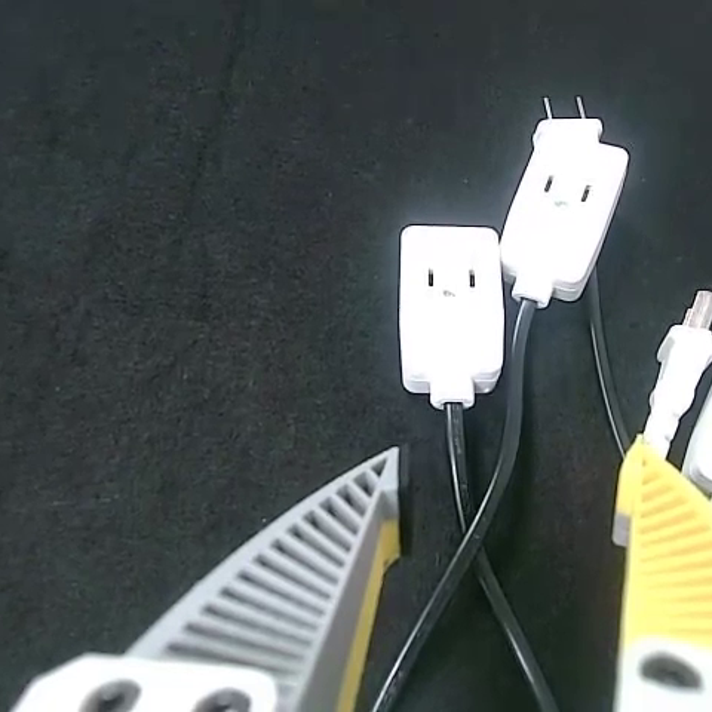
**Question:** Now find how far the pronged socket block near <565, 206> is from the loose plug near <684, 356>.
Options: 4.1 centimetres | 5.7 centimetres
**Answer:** 5.7 centimetres

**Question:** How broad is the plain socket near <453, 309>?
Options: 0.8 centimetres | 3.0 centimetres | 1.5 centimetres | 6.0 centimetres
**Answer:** 3.0 centimetres

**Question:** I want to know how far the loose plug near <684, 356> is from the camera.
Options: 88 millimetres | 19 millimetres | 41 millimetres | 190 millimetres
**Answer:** 190 millimetres

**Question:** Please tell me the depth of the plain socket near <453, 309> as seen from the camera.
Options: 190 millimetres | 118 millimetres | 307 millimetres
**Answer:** 190 millimetres

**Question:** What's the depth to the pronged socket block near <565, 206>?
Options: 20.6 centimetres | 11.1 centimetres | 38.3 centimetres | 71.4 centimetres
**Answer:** 20.6 centimetres

